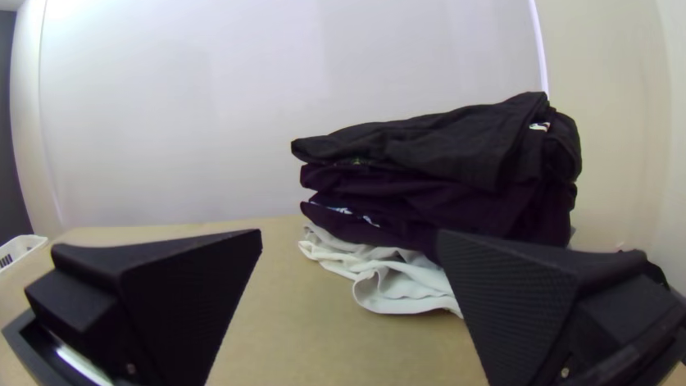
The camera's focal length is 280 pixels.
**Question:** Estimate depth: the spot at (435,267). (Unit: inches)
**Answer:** ~10.3in

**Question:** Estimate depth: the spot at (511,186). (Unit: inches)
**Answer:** ~7.6in

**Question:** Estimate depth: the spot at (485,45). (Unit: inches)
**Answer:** ~22.7in

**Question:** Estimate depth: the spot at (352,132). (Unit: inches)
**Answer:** ~14.8in

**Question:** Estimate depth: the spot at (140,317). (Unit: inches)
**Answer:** ~1.8in

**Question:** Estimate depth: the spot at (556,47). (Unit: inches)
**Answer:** ~21.8in

